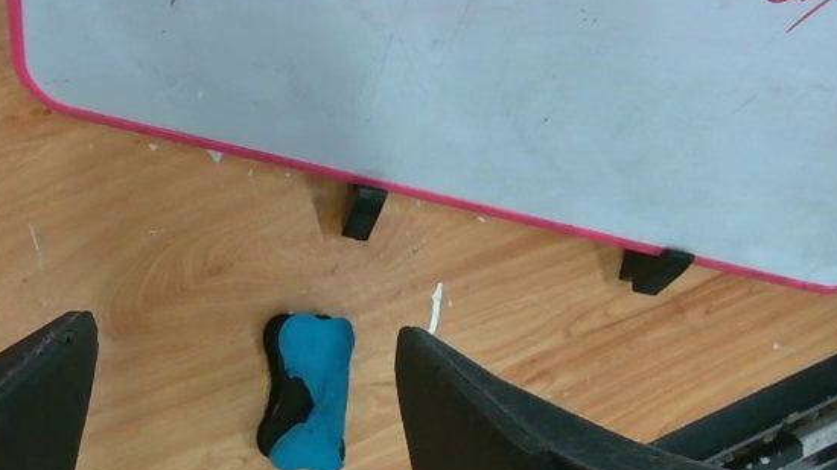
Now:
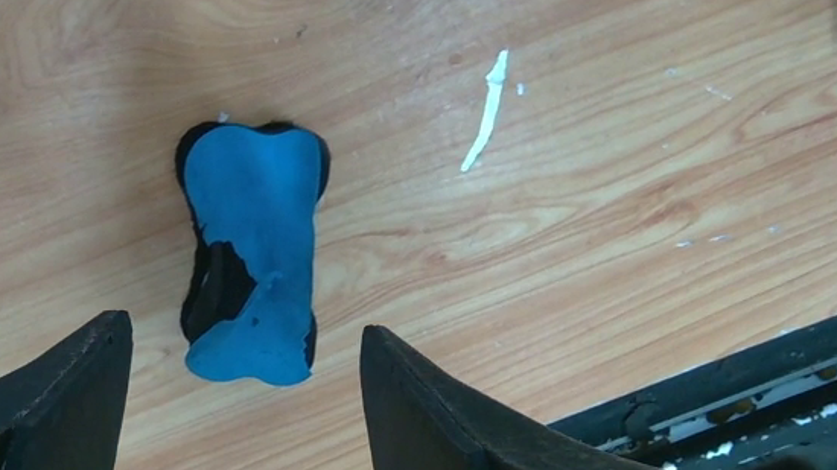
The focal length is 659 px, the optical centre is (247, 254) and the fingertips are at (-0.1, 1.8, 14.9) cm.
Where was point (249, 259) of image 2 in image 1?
[311, 388]
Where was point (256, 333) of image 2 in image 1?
[311, 438]
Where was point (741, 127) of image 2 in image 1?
[568, 328]
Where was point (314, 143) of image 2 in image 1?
[348, 325]
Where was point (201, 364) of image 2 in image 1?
[277, 457]
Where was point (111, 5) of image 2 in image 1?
[236, 249]
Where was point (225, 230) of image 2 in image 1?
[299, 370]
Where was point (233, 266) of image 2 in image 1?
[302, 393]
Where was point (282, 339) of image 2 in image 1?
[327, 442]
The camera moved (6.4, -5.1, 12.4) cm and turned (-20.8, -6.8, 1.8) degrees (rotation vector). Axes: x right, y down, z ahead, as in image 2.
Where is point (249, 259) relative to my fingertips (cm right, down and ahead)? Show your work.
Match in image 1: (311, 388)
Lens distortion: small
With the camera's turn undone = (311, 388) rotated by (20.8, 6.8, -1.8) degrees = (392, 143)
Disparity in x = 392 - 249 = 143 px
Pixels from centre = 392 - 247 = 145 px
Depth = (focal length * move right - pixels from centre * move ahead) / disparity = (659 * 6.4 - 145 * 12.4) / 143 = (4217.6 - 1798) / 143 = 2419.6 / 143 = 16.9 cm
Right of the camera = (x - centre x) * depth / focal length = (249 - 247) * 16.9 / 659 = 0.1 cm
Down from the camera = (y - centre y) * depth / focal length = (259 - 254) * 16.9 / 659 = 0.1 cm
From the fingertips = (right, down, depth) - fingertips = (0.1, 0.1, 16.9) - (-0.1, 1.8, 14.9) = (0.2, -1.7, 2.0) cm
Would closing now pinch that exact spot? no
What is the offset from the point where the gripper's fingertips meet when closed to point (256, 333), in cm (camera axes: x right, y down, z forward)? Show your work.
Match in image 1: (311, 438)
Lens distortion: small
With the camera's turn undone = (311, 438) rotated by (20.8, 6.8, -1.8) degrees = (391, 192)
Disparity in y = 192 - 333 = -141 px
Pixels from centre = 192 - 254 = -62 px
Depth = (focal length * move down - pixels from centre * move ahead) / disparity = (659 * (-5.1) - (-62) * 12.4) / (-141) = (-3360.9 - (-768.8)) / (-141) = -2592.1 / (-141) = 18.4 cm
Right of the camera = (x - centre x) * depth / focal length = (256 - 247) * 18.4 / 659 = 0.3 cm
Down from the camera = (y - centre y) * depth / focal length = (333 - 254) * 18.4 / 659 = 2.2 cm
From the fingertips = (right, down, depth) - fingertips = (0.3, 2.2, 18.4) - (-0.1, 1.8, 14.9) = (0.4, 0.4, 3.5) cm
Would closing now pinch that exact spot? no
